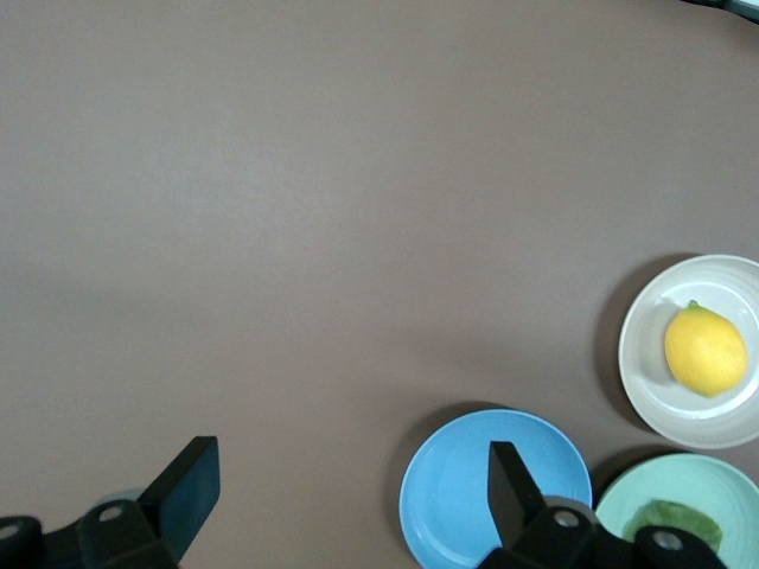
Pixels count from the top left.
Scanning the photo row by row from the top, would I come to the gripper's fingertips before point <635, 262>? No.
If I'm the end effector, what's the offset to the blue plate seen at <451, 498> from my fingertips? Go 81mm to the right, 185mm down and 303mm forward.
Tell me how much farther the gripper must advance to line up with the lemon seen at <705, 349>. The lemon seen at <705, 349>: 266mm.
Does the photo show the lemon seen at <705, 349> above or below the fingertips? The lemon seen at <705, 349> appears above the fingertips in the photo.
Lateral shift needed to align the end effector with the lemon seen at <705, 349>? My estimate is 314mm to the right.
